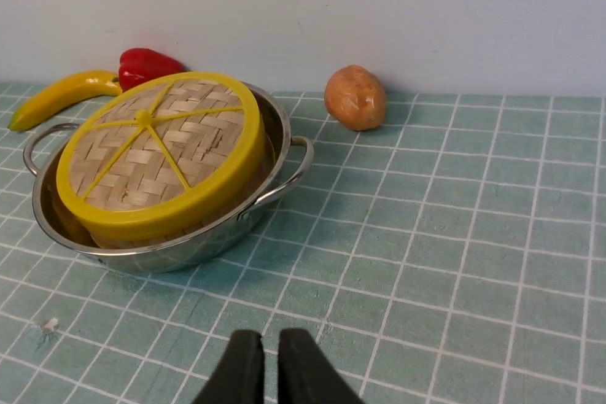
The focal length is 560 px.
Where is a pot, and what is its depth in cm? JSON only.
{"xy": [178, 253], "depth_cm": 51.0}
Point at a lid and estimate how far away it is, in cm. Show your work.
Location: (159, 158)
Endpoints: (60, 197), (259, 118)
Size in pixels = sqrt((259 - 60)^2 + (197 - 118)^2) = 214 px
Real size: about 21.4 cm
Distance = focal length * real size / size in pixels = 560 * 21.4 / 214 = 56.0 cm
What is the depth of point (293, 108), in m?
0.717
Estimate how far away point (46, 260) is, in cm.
62.1
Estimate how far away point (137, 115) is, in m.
0.556
